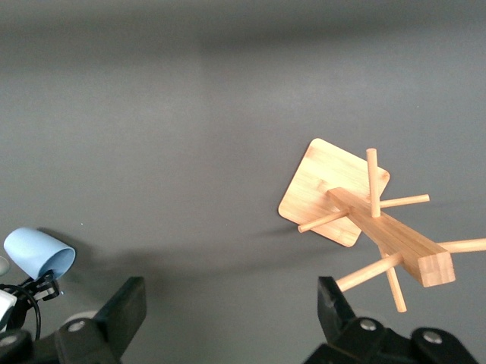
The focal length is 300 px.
Input: Whats the length of the light-blue cup @ (34, 250)
Answer in mm.
Output: 122 millimetres
Input: What's the camera's distance to the light-blue cup @ (34, 250) (mm)?
Output: 523 millimetres
